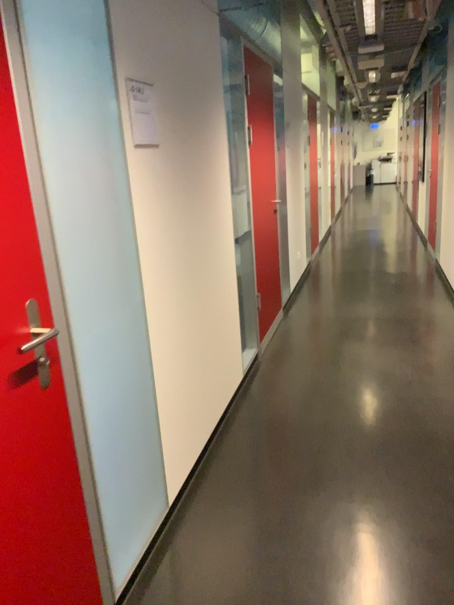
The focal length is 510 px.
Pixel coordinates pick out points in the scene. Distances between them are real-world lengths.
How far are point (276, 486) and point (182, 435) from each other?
48cm

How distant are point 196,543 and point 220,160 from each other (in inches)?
73.4

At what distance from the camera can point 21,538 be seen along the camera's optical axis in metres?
1.21

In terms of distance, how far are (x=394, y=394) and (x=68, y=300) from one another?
2.23 m

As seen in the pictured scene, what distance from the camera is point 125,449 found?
5.60 ft

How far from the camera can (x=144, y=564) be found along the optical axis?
1.84 metres

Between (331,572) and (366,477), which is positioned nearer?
(331,572)

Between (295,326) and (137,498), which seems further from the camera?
(295,326)

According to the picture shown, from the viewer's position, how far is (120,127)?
66.1 inches

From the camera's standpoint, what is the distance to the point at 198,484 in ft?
7.54

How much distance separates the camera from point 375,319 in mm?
4375

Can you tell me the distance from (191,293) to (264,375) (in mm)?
1275

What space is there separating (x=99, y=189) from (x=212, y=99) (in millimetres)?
1259

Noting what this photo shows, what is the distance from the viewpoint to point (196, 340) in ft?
7.86

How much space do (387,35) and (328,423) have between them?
3.36 meters

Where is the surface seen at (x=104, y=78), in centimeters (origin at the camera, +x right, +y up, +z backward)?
(-38, 68, -159)

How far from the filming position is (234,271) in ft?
10.3

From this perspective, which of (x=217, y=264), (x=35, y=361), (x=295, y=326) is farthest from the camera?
(x=295, y=326)

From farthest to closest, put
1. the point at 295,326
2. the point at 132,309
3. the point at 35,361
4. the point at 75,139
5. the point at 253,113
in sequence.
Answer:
the point at 295,326 > the point at 253,113 > the point at 132,309 > the point at 75,139 > the point at 35,361

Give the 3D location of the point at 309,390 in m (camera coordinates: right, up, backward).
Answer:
(0.52, -0.58, -3.15)

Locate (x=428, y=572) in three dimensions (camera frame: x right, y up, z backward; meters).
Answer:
(0.69, -0.95, -1.74)

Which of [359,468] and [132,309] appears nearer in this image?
[132,309]

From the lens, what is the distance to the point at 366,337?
396 cm
